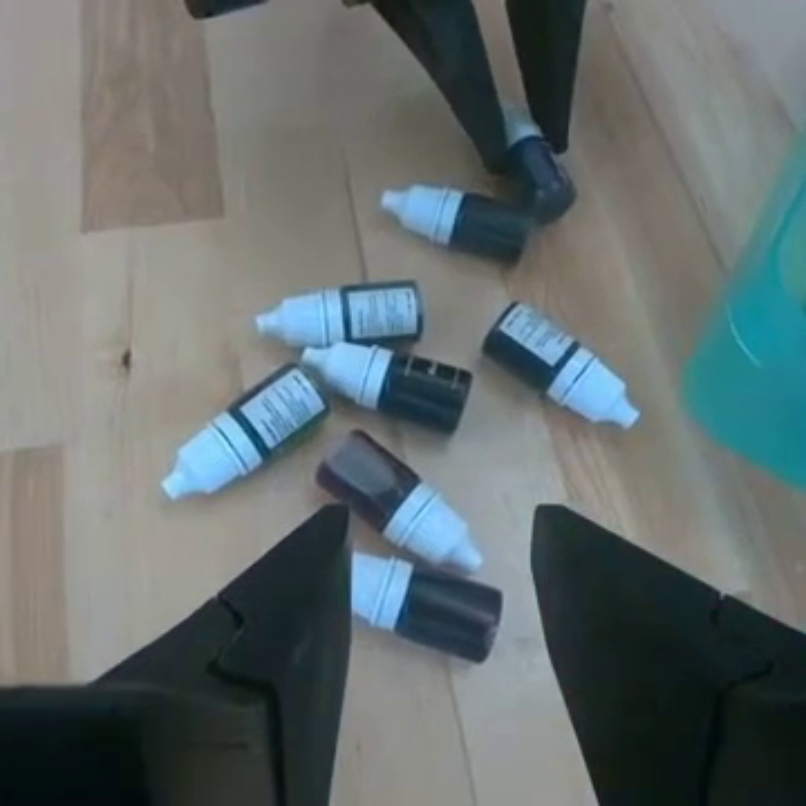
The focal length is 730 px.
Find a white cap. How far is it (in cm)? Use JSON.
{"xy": [379, 572], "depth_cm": 18.1}
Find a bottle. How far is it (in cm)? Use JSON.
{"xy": [529, 345], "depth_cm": 20.8}
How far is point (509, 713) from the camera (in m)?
0.18
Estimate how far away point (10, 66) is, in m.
0.27
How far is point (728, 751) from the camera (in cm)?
5.8
